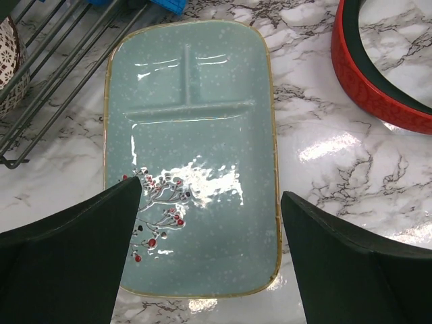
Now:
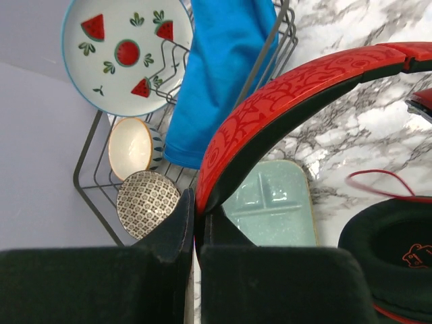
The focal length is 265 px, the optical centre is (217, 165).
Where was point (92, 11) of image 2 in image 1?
out of view
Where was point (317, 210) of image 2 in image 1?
[272, 121]
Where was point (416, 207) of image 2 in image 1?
out of view
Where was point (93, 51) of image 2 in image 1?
out of view
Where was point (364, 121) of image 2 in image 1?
out of view
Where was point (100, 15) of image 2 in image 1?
out of view
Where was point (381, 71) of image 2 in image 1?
moved
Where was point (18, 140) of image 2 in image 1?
out of view
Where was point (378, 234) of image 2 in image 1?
moved
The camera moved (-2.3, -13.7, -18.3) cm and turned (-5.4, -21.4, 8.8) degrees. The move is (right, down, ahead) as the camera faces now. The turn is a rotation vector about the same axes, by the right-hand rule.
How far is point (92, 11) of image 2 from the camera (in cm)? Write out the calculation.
In image 1: out of view, so can't triangulate
Estimated depth ≈ 34.0 cm
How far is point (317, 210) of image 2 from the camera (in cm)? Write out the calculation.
In image 1: (272, 121)
Lens distortion: small
Corrected for the turn = (272, 121) rotated by (5.4, 21.4, -8.8) degrees = (381, 67)
Parallax in y = 67 − 210 = -143 px
Pixels from centre = 67 − 165 = -98 px
Depth = (focal length × move down − pixels from centre × move ahead) / parallax = (265 × (-13.7) − (-98) × (-18.3)) / (-143) = (-3630.5 − 1793.4) / (-143) = -5423.9 / (-143) = 37.9 cm
